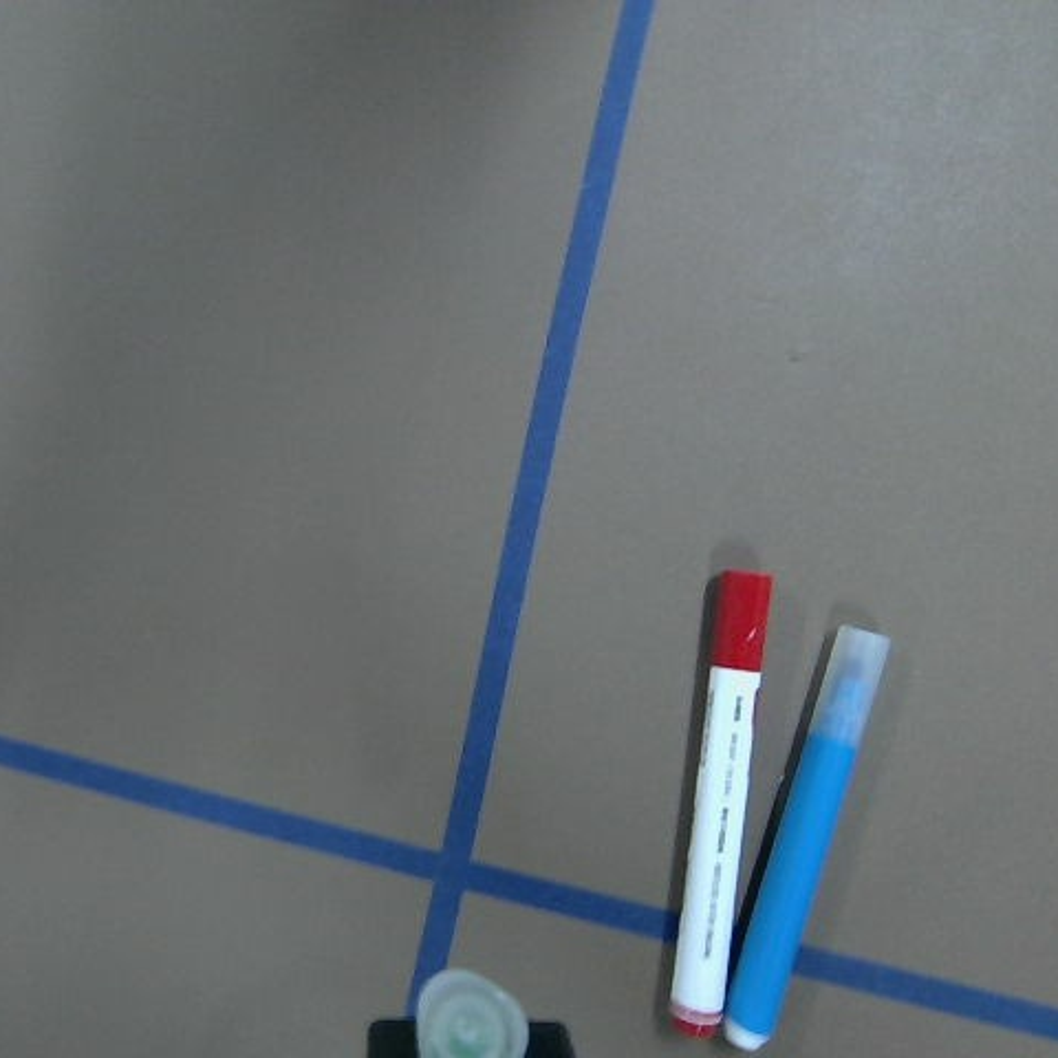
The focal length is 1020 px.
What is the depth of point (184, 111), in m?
0.36
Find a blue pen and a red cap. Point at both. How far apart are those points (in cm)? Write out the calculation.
Blue pen: pixel (856, 655), depth ≈ 31.5 cm
Red cap: pixel (743, 594), depth ≈ 31.7 cm
Difference across the image ≈ 3.9 cm
Depth difference = 31.7 - 31.5 = 0.2 cm
Straight-line distance = √(difference across the image² + depth difference²) = √(3.9² + 0.2²) = 3.9 cm
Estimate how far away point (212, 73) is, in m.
0.36
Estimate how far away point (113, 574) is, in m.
0.35
